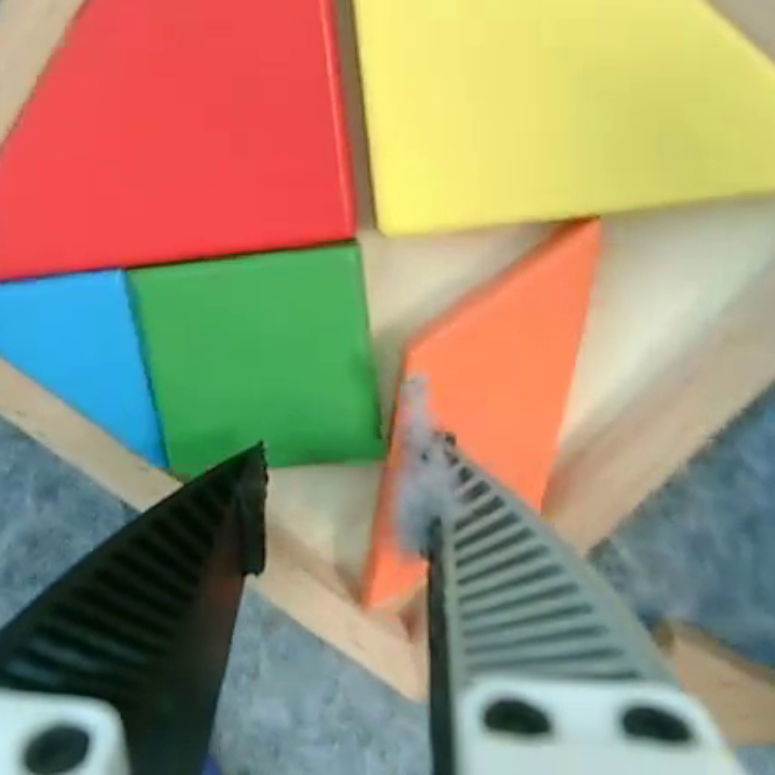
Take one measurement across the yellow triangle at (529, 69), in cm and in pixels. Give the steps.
True span ≈ 5.1 cm
Edge pixels: (362, 86), (757, 47)
Span in pixels = √((757 − 362)² + (86 − 47)²) = 397 px
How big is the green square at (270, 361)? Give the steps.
True span ≈ 3.5 cm
Edge pixels: (150, 376), (371, 350)
Span in pixels = √((371 − 150)² + (376 − 350)²) = 223 px
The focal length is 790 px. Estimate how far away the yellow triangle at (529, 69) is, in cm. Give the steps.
Distance from the camera = focal length × true span ÷ span in pixels = 790 × 5.1 ÷ 397 = 10.1 cm
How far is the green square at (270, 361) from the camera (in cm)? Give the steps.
Distance from the camera = focal length × true span ÷ span in pixels = 790 × 3.5 ÷ 223 = 12.4 cm
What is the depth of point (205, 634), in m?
0.100
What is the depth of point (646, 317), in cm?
12.1
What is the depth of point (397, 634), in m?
0.140
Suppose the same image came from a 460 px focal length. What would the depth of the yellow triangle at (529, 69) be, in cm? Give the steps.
Distance from the camera = focal length × true span ÷ span in pixels = 460 × 5.1 ÷ 397 = 5.9 cm
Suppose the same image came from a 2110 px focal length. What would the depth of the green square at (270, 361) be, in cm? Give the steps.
Distance from the camera = focal length × true span ÷ span in pixels = 2110 × 3.5 ÷ 223 = 33.1 cm
